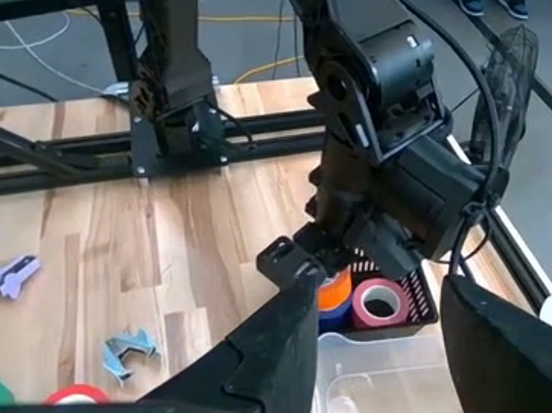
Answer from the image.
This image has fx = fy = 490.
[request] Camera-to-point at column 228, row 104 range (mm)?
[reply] Depth: 796 mm.
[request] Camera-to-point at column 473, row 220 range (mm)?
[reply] Depth: 337 mm.
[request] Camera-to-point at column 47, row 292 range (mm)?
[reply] Depth: 574 mm.
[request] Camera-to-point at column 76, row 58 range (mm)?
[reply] Depth: 2348 mm.
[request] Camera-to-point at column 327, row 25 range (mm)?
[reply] Depth: 315 mm.
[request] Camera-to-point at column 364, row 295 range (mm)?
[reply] Depth: 531 mm.
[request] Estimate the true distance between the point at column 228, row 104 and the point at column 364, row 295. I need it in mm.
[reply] Best guess: 407 mm.
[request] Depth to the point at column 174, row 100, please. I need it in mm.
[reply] I'd say 605 mm.
